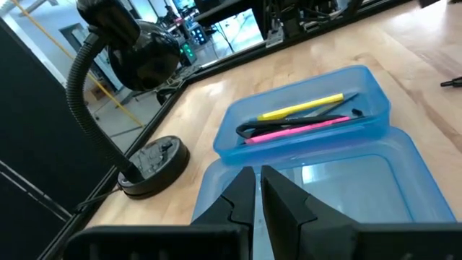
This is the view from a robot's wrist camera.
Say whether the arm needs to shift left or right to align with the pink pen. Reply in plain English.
In the photo, the pink pen is found to the right of the gripper.
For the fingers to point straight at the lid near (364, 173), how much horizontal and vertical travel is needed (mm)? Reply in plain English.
Along its own axes, the gripper should go toward the lid near (364, 173) by 125 mm right and 65 mm down.
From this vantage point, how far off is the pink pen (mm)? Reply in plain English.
The pink pen has a depth from the camera of 324 mm.
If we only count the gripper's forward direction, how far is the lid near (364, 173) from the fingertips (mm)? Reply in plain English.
Counting only the direction the gripper points, the lid near (364, 173) is ahead of the jaw tips by 113 mm.
